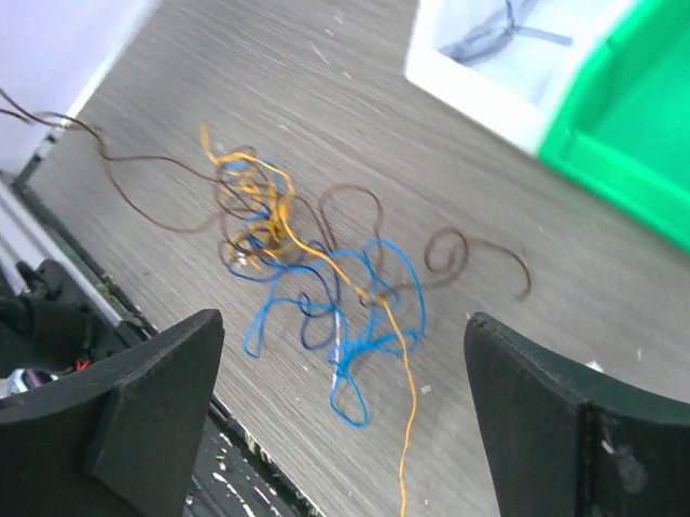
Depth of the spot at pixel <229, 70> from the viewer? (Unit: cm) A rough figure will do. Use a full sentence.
Looking through the camera, the spot at pixel <229, 70> is about 48cm away.

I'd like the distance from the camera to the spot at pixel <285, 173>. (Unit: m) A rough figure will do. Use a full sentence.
From where the picture was taken, the spot at pixel <285, 173> is about 0.42m away.

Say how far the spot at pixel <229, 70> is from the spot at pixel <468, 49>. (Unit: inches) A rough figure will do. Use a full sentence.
The spot at pixel <468, 49> lies at a distance from the spot at pixel <229, 70> of about 10in.

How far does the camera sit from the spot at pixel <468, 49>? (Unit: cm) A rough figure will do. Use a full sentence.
The camera is separated from the spot at pixel <468, 49> by 37cm.

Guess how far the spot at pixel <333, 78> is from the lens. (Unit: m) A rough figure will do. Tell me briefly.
The spot at pixel <333, 78> sits 0.42m from the camera.

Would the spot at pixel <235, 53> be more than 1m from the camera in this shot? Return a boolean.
False

